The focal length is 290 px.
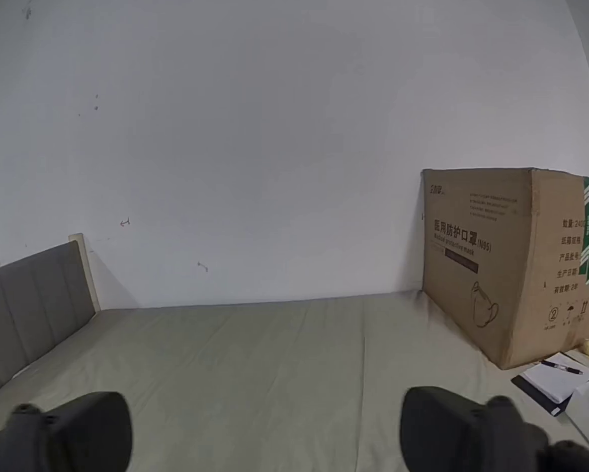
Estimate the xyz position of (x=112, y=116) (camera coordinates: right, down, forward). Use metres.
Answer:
(-0.754, -0.534, 0.997)

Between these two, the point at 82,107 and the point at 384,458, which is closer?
the point at 384,458

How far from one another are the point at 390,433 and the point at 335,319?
51.1 centimetres

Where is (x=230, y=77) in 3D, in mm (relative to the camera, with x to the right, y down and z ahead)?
(-232, -621, 993)

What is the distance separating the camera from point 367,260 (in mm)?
1134

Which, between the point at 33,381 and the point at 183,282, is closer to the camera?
the point at 33,381

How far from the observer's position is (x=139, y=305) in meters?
1.145

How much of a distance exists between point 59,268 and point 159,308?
1.550 ft

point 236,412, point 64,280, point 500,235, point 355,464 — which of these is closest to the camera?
point 355,464

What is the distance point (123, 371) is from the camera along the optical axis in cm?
65.6

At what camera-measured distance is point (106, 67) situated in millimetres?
950

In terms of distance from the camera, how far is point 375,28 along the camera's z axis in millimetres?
961

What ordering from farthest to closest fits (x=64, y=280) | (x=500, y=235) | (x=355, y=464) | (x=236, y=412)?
(x=64, y=280) > (x=500, y=235) > (x=236, y=412) > (x=355, y=464)

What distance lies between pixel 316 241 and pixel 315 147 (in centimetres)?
35.8

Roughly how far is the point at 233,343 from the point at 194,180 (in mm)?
637

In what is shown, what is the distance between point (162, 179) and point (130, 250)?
0.348 metres

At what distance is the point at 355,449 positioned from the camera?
0.412 m

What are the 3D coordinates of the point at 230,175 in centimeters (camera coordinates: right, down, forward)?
(-24.0, -23.4, 106.5)

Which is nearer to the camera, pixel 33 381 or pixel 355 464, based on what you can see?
pixel 355 464

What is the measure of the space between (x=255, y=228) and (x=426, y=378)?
78.7 cm

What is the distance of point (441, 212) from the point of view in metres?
0.959

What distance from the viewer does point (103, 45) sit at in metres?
0.927

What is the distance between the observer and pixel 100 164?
40.62 inches
